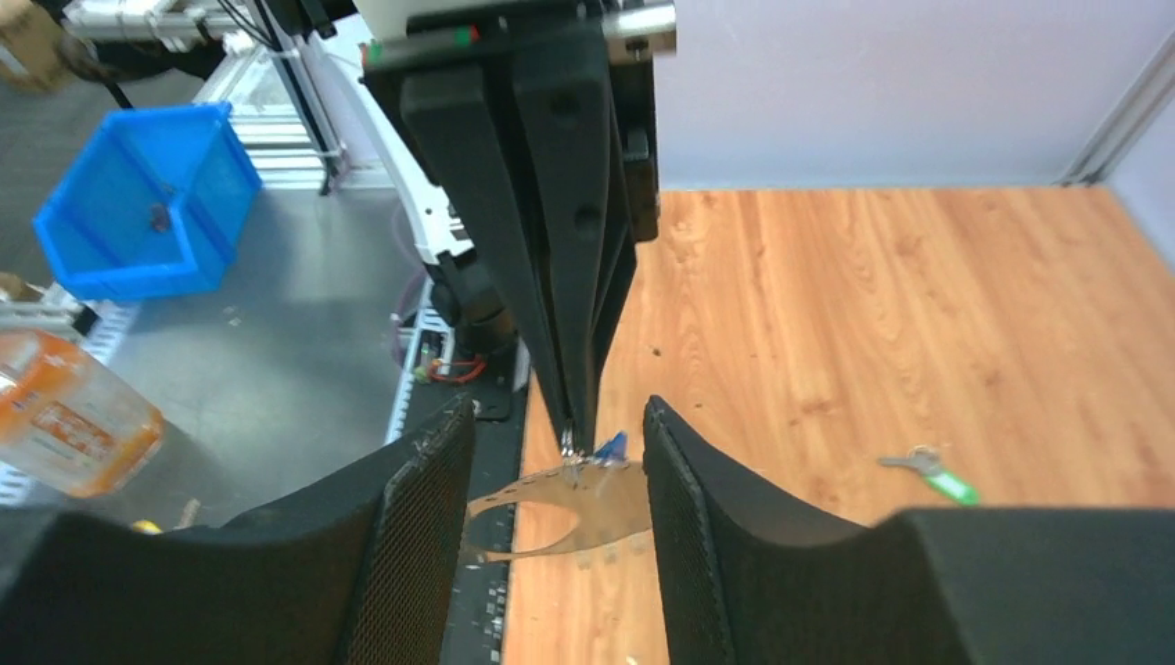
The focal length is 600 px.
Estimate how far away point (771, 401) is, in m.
0.59
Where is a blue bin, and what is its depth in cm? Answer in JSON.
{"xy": [140, 218], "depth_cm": 74.8}
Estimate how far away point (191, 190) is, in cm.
64.9
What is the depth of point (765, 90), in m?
0.73
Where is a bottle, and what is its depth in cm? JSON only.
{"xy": [79, 423], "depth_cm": 49.4}
